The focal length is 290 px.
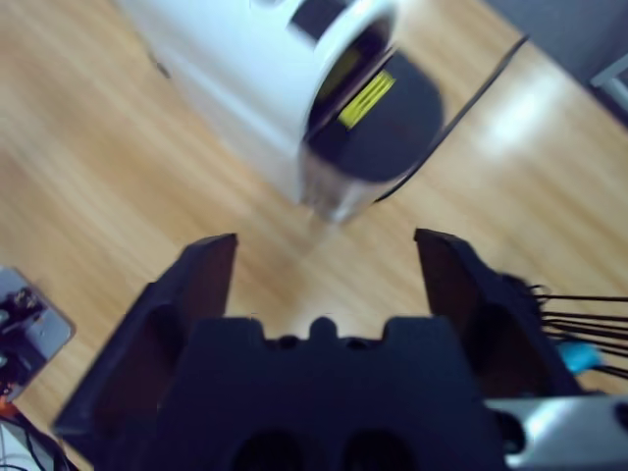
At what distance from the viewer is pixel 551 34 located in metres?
1.319

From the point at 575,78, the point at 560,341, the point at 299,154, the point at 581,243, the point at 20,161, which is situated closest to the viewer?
the point at 299,154

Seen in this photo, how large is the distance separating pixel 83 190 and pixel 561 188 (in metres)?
0.608

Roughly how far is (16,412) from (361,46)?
0.497 metres

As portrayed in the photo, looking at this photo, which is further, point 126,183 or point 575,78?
point 575,78

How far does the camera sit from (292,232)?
35.4 centimetres

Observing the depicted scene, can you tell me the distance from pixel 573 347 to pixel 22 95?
2.112 feet

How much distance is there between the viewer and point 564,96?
0.411 meters

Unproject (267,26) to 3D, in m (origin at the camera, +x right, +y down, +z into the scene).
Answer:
(-0.029, -0.119, 0.155)

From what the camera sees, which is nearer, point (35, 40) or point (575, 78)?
point (35, 40)

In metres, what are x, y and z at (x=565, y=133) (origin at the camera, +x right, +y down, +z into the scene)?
(0.343, -0.162, 0.404)

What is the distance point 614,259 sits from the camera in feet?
1.273

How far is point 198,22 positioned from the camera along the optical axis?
173 mm

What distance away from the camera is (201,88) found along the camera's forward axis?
0.768ft

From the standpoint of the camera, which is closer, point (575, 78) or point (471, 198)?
point (471, 198)

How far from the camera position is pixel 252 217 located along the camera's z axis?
1.155ft

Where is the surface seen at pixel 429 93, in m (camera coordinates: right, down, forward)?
(0.076, -0.111, 0.207)

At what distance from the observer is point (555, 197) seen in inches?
15.39

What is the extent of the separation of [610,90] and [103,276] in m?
1.992

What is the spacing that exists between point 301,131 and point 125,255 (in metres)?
0.270

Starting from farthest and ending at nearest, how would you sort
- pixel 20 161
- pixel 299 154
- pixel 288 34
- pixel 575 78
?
pixel 575 78 > pixel 20 161 > pixel 299 154 > pixel 288 34

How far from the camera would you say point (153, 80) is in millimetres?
361

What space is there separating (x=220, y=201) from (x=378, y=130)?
22.2cm
